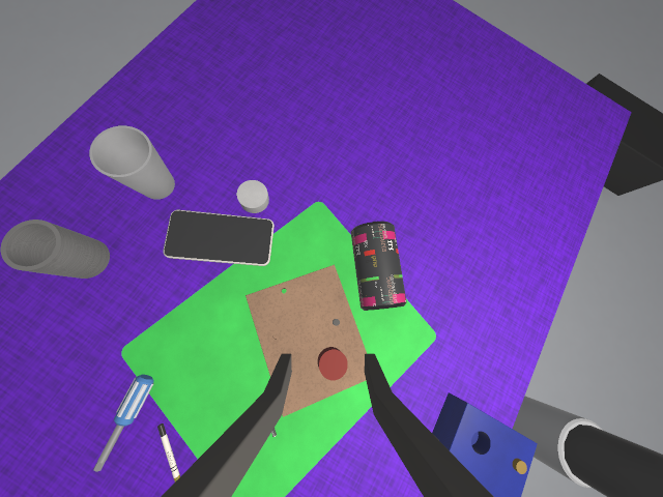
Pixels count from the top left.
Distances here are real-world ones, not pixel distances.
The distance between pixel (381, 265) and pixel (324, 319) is 115 mm.
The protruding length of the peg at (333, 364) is 27 mm.
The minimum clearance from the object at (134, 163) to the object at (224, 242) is 28 mm.
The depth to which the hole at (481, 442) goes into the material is 26 mm.
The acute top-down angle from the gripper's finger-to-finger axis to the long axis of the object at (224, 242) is 4 degrees.
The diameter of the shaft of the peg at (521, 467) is 15 mm.
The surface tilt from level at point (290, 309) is 0 degrees.
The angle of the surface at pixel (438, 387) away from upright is 90 degrees.
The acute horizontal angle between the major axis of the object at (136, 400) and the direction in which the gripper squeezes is 68 degrees.
